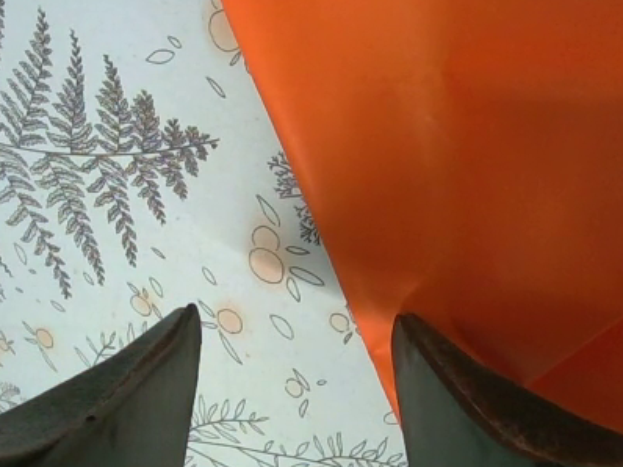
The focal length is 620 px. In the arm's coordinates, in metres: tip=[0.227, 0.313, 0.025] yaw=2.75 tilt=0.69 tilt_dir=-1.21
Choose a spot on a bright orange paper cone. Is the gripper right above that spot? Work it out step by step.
Bright orange paper cone: pixel (526, 77)
Where the gripper would land: (321, 303)
Offset right in the image: about 0.045 m
Offset up in the image: about 0.061 m
Image right, in the arm's axes = (cos(yaw), sin(yaw)) = (cos(2.75), sin(2.75)) = (-0.924, 0.382)
Image up, in the arm's axes = (-sin(yaw), cos(yaw)) = (-0.382, -0.924)
Move = offset right * image right + offset up * image up = 0.045 * (-0.924, 0.382) + 0.061 * (-0.382, -0.924) = (-0.065, -0.039) m
Target = tip + move = (0.227, 0.313) + (-0.065, -0.039) = (0.162, 0.274) m
Distance to move = sqrt((-0.065)^2 + (-0.039)^2) = 0.076 m
Lined up (within 0.02 m)? 0.076 >= 0.02, so no
